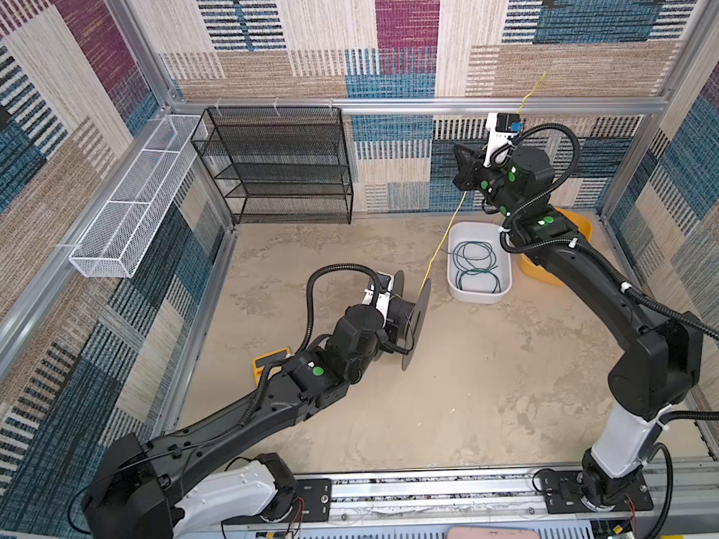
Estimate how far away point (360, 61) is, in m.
0.908
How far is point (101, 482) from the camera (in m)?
0.417
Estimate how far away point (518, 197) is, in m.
0.628
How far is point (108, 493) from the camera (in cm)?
41.3
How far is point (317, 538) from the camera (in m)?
0.706
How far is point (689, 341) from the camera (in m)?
0.473
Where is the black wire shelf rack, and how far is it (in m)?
(270, 165), 1.123 m
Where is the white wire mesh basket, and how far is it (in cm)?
(119, 239), 71.8 cm
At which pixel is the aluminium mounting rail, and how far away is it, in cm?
(393, 510), 73.0 cm
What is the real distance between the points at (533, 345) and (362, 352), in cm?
53.5
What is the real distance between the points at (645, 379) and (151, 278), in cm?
95.5
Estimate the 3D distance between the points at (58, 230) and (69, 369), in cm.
23.4
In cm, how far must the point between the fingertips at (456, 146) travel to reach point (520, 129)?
15.3
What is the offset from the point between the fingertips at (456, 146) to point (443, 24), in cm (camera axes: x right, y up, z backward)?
-1.7, 28.2, -7.3
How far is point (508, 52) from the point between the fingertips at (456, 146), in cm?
31.4
